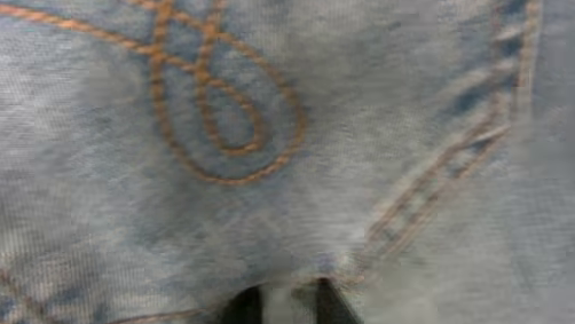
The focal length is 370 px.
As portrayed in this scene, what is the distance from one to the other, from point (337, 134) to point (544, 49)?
0.06 m

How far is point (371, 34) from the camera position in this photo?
0.299ft

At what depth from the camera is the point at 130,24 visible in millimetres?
80

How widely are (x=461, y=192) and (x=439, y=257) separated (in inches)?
0.82

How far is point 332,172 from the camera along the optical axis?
0.10 m

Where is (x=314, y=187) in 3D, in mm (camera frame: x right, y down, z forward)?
(7, 7, 98)

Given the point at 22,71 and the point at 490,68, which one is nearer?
the point at 22,71

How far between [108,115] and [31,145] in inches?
0.70

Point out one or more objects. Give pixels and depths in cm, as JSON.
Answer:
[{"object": "pocket", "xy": [96, 222], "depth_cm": 8.8}]

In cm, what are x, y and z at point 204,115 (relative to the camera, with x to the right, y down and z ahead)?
(-2.0, -1.1, 8.9)

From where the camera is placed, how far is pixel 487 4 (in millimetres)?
95

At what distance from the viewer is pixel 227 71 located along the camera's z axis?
87 millimetres

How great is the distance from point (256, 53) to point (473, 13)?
0.188 feet

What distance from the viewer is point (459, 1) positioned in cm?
9.3

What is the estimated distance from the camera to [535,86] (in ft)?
0.34

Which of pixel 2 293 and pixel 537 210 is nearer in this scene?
pixel 2 293

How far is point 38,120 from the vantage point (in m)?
0.08
